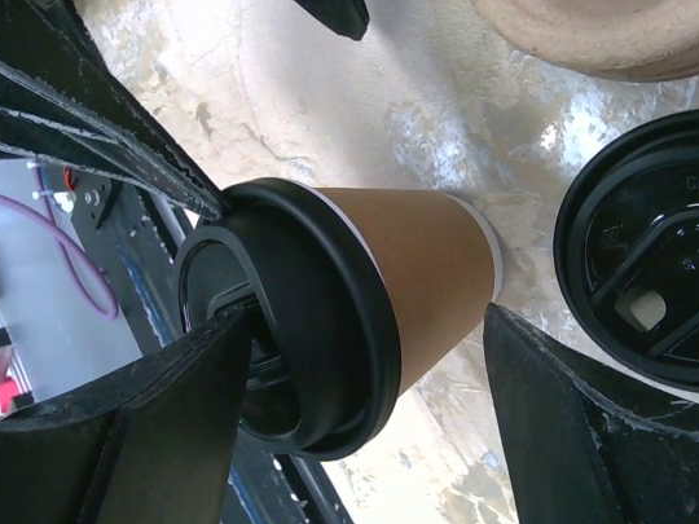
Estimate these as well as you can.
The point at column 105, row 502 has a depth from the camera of 7 centimetres.
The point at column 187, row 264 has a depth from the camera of 16 centimetres.
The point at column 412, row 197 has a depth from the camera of 18 centimetres.
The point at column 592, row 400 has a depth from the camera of 8 centimetres.
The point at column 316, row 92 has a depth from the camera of 26 centimetres.
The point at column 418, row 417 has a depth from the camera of 26 centimetres.
